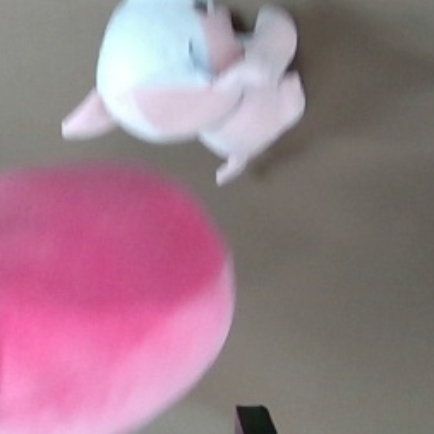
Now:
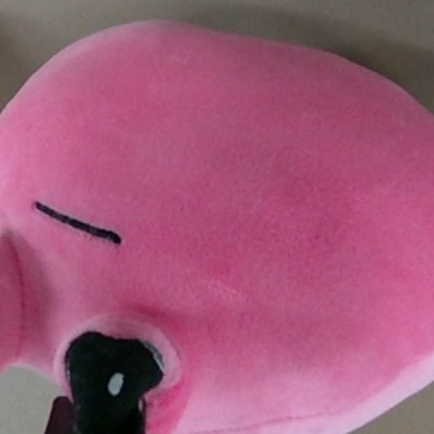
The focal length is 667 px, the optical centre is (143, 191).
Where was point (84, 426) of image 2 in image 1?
on the gripper
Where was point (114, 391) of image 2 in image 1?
moved
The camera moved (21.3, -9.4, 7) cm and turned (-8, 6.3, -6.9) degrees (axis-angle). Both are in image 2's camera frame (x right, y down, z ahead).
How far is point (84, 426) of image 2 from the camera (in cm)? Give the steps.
Same point in image 1: it moves with the camera, so can't triangulate
Estimated depth ≈ 13.7 cm
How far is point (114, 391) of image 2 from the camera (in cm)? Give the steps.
Same point in image 1: it moved, so can't triangulate
Estimated depth ≈ 14.2 cm
